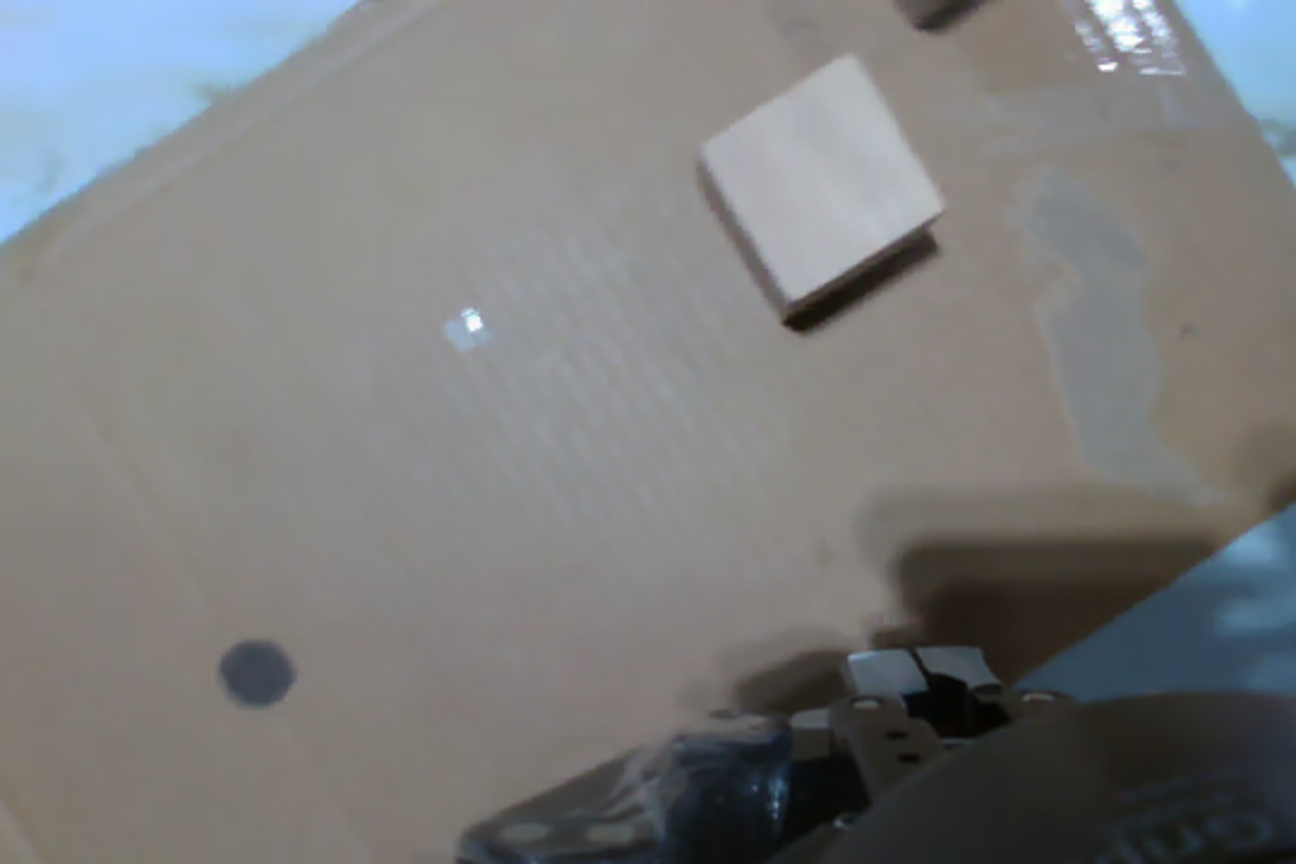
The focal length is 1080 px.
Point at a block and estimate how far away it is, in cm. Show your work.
Position in the image: (819, 183)
Opposite edges: (766, 104), (871, 268)
Size in pixels = sqrt((871 - 766)^2 + (268 - 104)^2) = 195 px
Physical size: about 5.2 cm
Distance = focal length * physical size / size in pixels = 1080 * 5.2 / 195 = 28.8 cm
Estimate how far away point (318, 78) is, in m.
0.344
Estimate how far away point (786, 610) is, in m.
0.338
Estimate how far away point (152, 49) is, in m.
0.348
